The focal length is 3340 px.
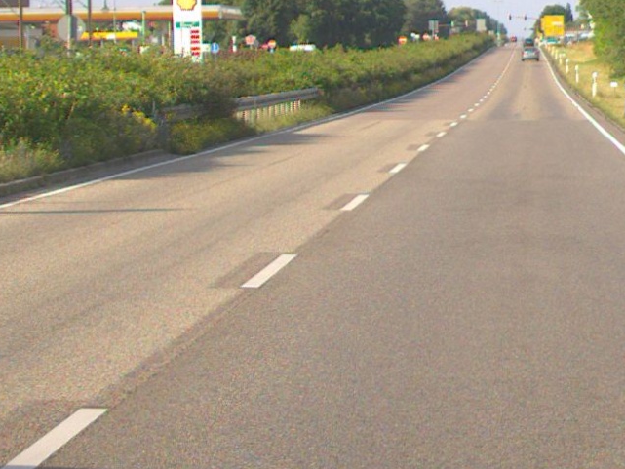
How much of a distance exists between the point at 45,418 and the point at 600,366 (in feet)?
11.8

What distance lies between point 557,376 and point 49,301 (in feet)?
18.8

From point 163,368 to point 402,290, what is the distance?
596 cm

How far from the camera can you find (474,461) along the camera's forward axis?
13004 millimetres

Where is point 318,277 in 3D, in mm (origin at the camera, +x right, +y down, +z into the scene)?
(44, 306, 23956)

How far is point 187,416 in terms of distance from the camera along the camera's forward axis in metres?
14.6

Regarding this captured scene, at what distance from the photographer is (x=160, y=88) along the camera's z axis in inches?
2171

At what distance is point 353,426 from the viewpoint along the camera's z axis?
14.2 metres

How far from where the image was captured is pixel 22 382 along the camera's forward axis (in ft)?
52.7

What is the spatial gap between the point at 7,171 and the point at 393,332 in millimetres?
18212

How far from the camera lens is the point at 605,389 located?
51.8ft

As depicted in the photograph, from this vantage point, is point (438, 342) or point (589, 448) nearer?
point (589, 448)

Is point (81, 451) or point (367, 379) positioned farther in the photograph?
point (367, 379)

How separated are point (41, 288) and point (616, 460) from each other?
998 centimetres

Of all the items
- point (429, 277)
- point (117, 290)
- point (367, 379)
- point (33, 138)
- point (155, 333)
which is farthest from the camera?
point (33, 138)

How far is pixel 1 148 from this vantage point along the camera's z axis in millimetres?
39140

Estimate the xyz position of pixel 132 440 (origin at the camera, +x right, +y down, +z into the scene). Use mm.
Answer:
(-728, 826, 13688)

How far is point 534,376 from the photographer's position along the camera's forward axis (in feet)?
53.7

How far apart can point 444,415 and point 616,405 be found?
89cm

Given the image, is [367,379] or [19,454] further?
[367,379]

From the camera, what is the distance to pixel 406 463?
1299 cm

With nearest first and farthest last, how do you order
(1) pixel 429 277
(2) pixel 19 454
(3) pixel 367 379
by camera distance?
(2) pixel 19 454, (3) pixel 367 379, (1) pixel 429 277

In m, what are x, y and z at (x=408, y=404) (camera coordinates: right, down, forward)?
(0.43, 0.76, 15.16)
